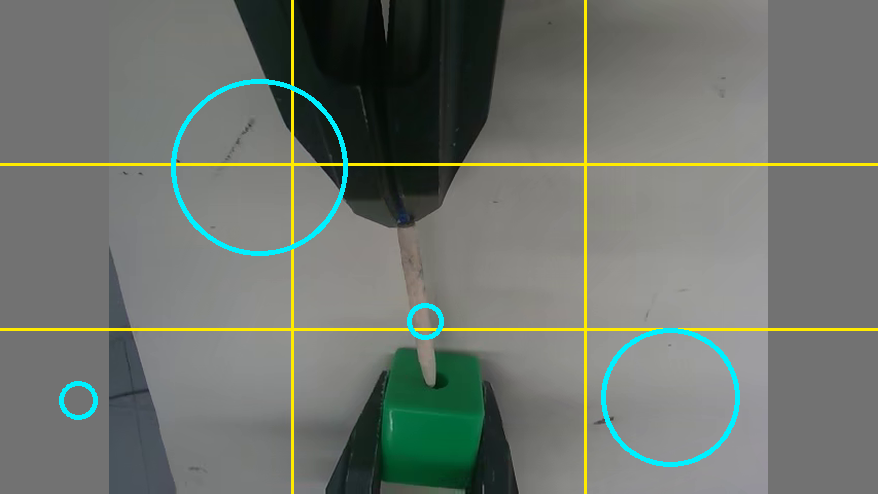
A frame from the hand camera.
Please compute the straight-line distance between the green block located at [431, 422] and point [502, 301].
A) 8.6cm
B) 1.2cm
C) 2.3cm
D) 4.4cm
D)
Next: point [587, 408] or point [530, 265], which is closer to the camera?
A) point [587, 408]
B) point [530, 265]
B)
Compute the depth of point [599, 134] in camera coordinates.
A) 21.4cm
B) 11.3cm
B)
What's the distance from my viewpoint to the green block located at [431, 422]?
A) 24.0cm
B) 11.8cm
B)
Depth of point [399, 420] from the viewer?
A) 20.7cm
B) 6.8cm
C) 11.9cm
C)
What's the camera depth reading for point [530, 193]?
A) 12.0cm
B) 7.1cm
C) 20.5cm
A)
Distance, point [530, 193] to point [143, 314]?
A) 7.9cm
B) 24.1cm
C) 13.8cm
C)
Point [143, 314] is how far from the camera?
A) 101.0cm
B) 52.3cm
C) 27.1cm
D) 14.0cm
D)
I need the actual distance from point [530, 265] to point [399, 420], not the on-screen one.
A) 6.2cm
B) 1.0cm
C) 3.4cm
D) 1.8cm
A)
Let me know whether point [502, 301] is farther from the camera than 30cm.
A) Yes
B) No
B)
